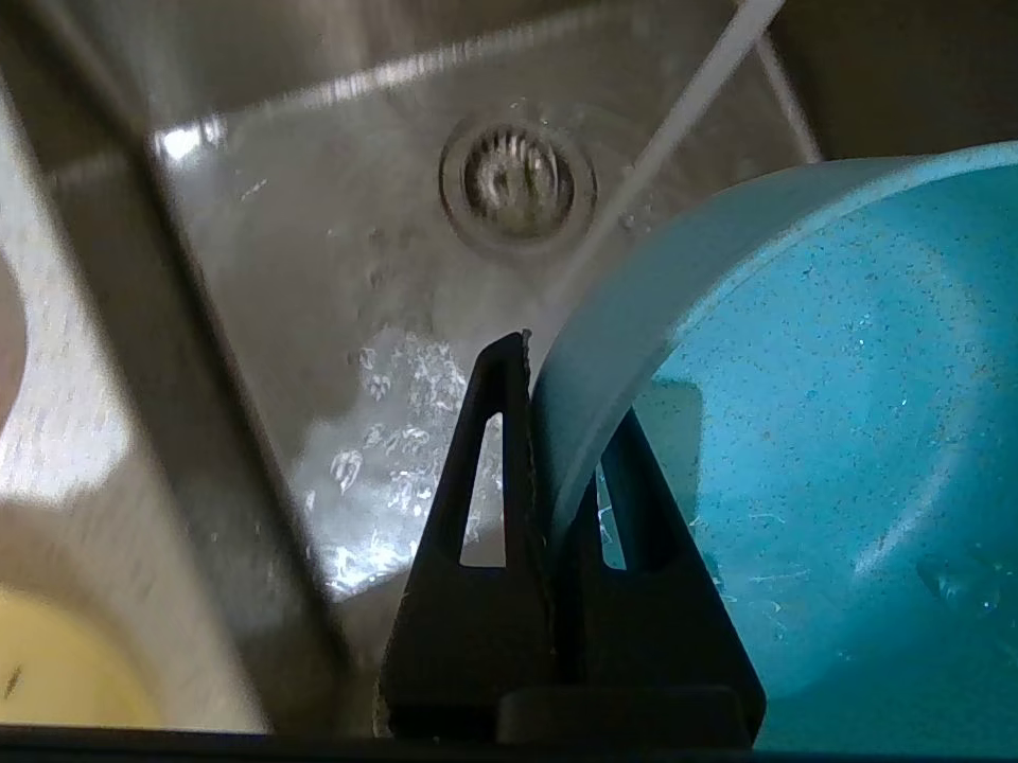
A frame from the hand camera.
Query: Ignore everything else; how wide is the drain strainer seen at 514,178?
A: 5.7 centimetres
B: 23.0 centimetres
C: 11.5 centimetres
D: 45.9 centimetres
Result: C
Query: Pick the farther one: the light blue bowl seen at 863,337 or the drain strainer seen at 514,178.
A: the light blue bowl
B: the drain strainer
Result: B
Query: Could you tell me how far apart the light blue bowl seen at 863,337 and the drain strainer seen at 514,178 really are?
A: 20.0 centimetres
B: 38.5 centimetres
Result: B
